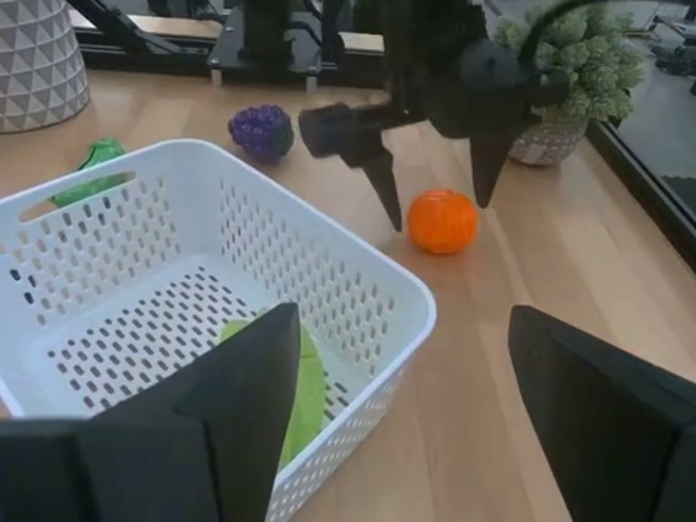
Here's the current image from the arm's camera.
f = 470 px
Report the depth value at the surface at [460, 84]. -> 25.7 centimetres from the camera.
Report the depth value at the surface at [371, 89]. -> 56.5 centimetres from the camera.
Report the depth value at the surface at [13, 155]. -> 40.3 centimetres from the camera.
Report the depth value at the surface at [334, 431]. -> 16.3 centimetres from the camera.
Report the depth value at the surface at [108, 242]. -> 27.9 centimetres from the camera.
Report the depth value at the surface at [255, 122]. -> 40.3 centimetres from the camera.
